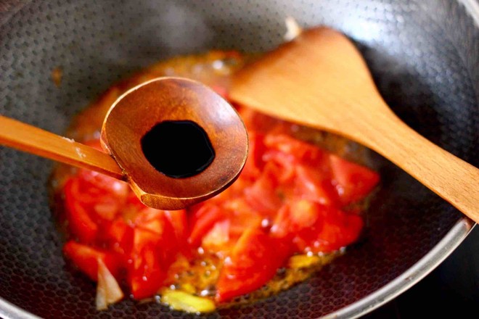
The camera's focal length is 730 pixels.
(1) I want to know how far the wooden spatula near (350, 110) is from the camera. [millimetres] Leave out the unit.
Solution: 420
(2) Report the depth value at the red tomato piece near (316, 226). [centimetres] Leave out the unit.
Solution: 42.5
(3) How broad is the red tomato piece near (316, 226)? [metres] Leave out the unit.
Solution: 0.029
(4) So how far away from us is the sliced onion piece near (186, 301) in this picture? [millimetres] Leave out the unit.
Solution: 411
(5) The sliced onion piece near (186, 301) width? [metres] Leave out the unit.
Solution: 0.010
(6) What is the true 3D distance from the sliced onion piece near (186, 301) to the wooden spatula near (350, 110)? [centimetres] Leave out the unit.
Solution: 14.4
